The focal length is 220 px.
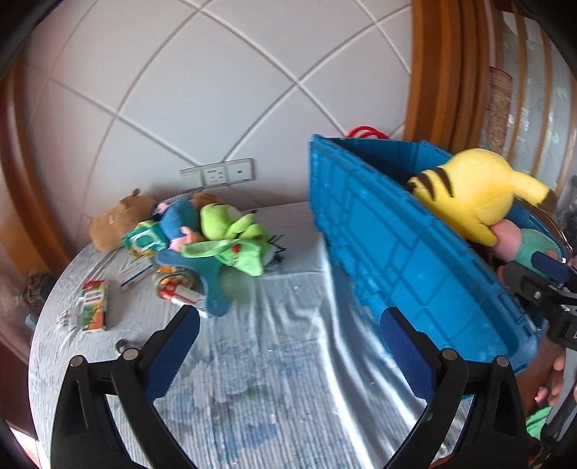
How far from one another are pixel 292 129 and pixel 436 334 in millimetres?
710

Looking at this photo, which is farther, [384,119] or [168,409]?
[384,119]

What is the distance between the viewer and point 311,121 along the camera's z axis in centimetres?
68.1

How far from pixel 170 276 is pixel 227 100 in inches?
21.45

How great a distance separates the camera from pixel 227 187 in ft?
2.48

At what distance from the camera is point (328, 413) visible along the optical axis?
308 millimetres

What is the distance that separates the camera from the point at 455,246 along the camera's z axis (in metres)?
0.19

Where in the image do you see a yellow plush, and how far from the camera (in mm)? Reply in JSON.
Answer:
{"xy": [469, 191], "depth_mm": 239}

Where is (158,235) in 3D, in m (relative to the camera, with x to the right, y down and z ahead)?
(-0.366, -0.026, 0.550)

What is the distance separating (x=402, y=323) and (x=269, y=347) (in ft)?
1.25

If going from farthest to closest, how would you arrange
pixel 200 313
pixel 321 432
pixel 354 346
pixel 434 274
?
1. pixel 200 313
2. pixel 354 346
3. pixel 321 432
4. pixel 434 274

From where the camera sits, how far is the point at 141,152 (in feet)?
1.89

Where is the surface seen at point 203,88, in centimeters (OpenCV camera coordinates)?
(-25.9, -47.5, 51.7)

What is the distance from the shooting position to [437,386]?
0.170 ft

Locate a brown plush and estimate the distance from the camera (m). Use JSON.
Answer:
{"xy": [115, 220], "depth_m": 0.542}

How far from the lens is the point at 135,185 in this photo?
635 millimetres

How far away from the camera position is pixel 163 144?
1.933ft

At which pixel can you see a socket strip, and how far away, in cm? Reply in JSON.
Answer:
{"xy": [216, 175], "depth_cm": 71.1}

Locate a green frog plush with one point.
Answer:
[231,238]

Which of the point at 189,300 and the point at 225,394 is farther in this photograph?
the point at 189,300

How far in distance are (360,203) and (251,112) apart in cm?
50.4

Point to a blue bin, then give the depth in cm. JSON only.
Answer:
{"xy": [408, 253], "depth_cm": 25.6}
